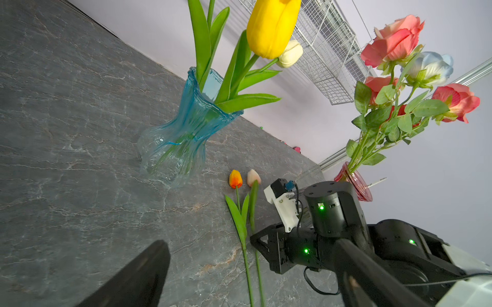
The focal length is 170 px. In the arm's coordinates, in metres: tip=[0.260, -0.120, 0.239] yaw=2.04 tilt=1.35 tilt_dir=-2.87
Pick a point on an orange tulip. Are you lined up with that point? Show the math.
Orange tulip: at (234, 177)
Where the gripper would land if lowered straight down: (128, 302)
Error right in the image ≈ 0.126 m
Error up in the image ≈ 0.230 m
Image right, in the arm's axes = (cos(yaw), sin(yaw)) = (cos(2.04), sin(2.04)) = (-0.452, 0.892)
Image up, in the arm's axes = (-sin(yaw), cos(yaw)) = (-0.892, -0.452)
Move = error right × image right + error up × image up = 0.126 × (-0.452, 0.892) + 0.230 × (-0.892, -0.452) = (-0.262, 0.008) m
Goal = tip + move = (0.260, -0.120) + (-0.262, 0.008) = (-0.002, -0.112) m
Distance to move = √((-0.262)² + 0.008²) = 0.262 m
Lined up (within 0.02 m)? 0.262 ≥ 0.02, so no
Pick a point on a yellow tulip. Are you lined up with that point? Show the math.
Yellow tulip: at (272, 21)
Where the gripper would land if lowered straight down: (128, 302)
Error right in the image ≈ -0.039 m (measured in the arm's xy plane; from this camera angle, the point appears right of the landing spot)
Error up in the image ≈ 0.113 m
Image right, in the arm's axes = (cos(yaw), sin(yaw)) = (cos(2.04), sin(2.04)) = (-0.452, 0.892)
Image up, in the arm's axes = (-sin(yaw), cos(yaw)) = (-0.892, -0.452)
Move = error right × image right + error up × image up = -0.039 × (-0.452, 0.892) + 0.113 × (-0.892, -0.452) = (-0.083, -0.086) m
Goal = tip + move = (0.260, -0.120) + (-0.083, -0.086) = (0.177, -0.206) m
Distance to move = √((-0.083)² + (-0.086)²) = 0.120 m
Lined up (within 0.02 m)? 0.120 ≥ 0.02, so no
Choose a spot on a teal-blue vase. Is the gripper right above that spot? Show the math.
Teal-blue vase: at (170, 144)
Where the gripper would land if lowered straight down: (128, 302)
Error right in the image ≈ -0.043 m (measured in the arm's xy plane; from this camera angle, the point appears right of the landing spot)
Error up in the image ≈ 0.165 m
Image right, in the arm's axes = (cos(yaw), sin(yaw)) = (cos(2.04), sin(2.04)) = (-0.452, 0.892)
Image up, in the arm's axes = (-sin(yaw), cos(yaw)) = (-0.892, -0.452)
Move = error right × image right + error up × image up = -0.043 × (-0.452, 0.892) + 0.165 × (-0.892, -0.452) = (-0.128, -0.113) m
Goal = tip + move = (0.260, -0.120) + (-0.128, -0.113) = (0.132, -0.233) m
Distance to move = √((-0.128)² + (-0.113)²) = 0.171 m
Lined up (within 0.02 m)? 0.171 ≥ 0.02, so no
